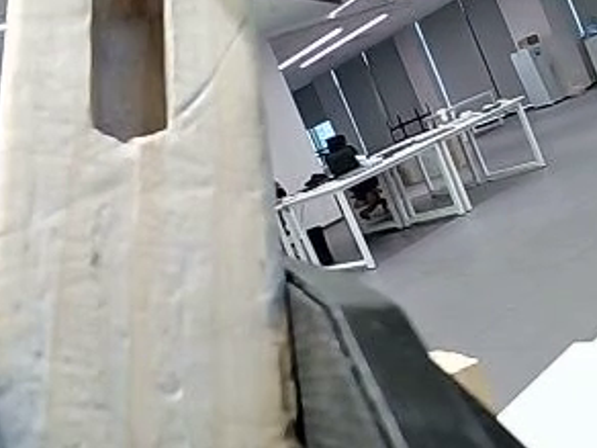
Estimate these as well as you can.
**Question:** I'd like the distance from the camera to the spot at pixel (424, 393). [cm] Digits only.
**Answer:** 6.5

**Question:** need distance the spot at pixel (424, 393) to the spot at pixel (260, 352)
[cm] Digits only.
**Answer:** 2.1

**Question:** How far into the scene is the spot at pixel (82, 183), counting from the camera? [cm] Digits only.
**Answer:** 8.0

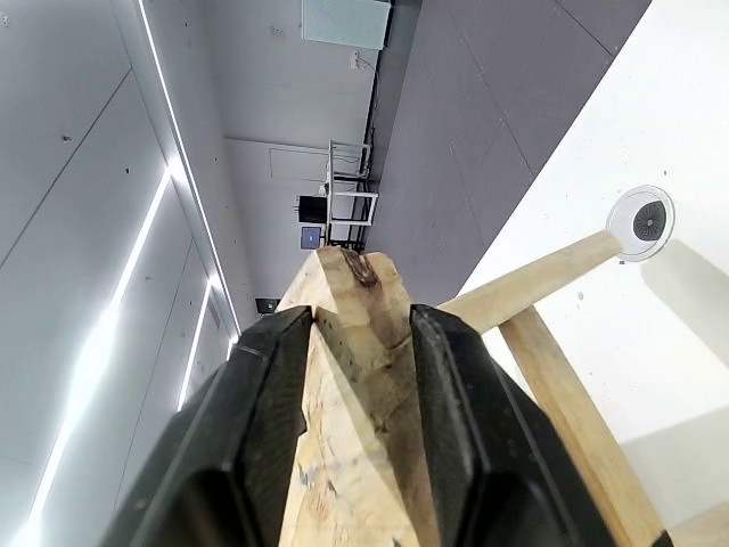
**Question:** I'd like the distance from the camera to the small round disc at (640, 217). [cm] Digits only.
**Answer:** 26.6

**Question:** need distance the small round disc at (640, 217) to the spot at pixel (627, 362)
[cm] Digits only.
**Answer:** 11.4

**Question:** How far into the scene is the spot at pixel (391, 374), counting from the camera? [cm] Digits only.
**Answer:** 9.8

